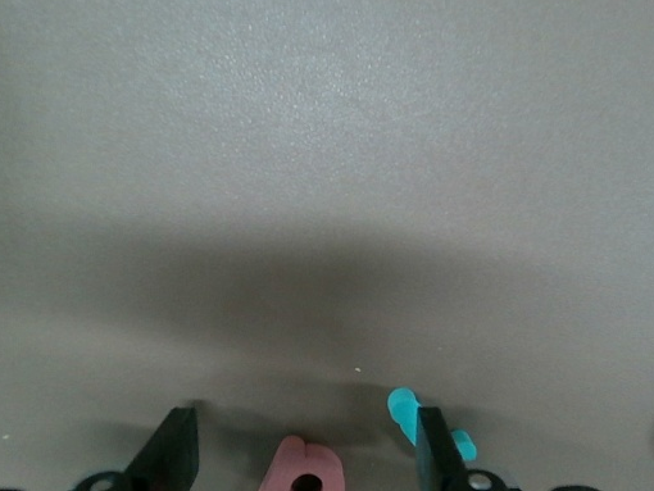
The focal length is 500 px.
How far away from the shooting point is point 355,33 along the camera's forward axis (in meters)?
0.15

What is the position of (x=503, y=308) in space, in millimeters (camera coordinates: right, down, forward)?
(57, 20, 160)

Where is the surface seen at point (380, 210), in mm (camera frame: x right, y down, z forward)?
(17, -11, 155)

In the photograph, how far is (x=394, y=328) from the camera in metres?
0.16

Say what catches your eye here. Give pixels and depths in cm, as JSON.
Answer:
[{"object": "salmon-pink letter", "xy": [300, 487], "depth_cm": 16.6}]

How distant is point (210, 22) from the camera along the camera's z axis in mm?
146

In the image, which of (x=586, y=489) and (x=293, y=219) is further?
(x=293, y=219)

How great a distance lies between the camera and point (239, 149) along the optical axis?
151 millimetres

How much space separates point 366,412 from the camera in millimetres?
163

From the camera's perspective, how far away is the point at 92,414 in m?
0.16

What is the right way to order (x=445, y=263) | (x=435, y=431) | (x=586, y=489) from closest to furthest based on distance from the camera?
(x=586, y=489) < (x=435, y=431) < (x=445, y=263)

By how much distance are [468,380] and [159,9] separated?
150 millimetres

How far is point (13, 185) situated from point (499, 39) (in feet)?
0.50

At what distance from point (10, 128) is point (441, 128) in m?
0.13

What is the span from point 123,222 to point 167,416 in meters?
0.06

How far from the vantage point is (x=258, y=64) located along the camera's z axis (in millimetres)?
148

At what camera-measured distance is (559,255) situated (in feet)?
0.52
